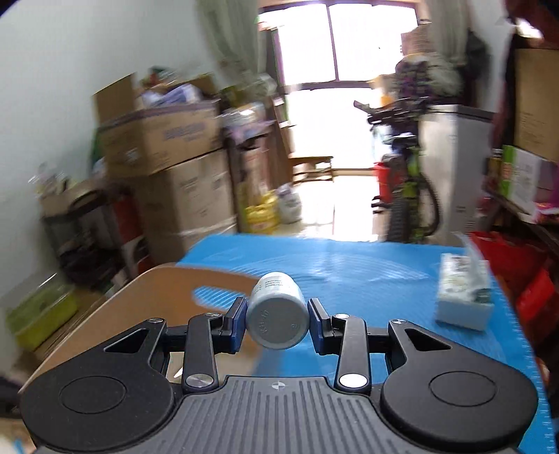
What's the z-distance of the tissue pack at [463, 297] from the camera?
Approx. 308 millimetres.
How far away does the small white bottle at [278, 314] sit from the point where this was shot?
Approx. 117 millimetres.
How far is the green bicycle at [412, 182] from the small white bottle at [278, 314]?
Approx. 1005 millimetres.
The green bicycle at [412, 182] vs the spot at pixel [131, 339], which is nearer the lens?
The spot at pixel [131, 339].
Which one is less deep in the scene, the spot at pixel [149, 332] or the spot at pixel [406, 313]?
The spot at pixel [149, 332].
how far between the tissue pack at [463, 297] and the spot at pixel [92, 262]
Approx. 1223 millimetres.
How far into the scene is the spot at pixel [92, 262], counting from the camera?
Approx. 908 millimetres.
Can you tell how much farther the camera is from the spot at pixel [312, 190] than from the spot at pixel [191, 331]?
Approx. 2447 millimetres.
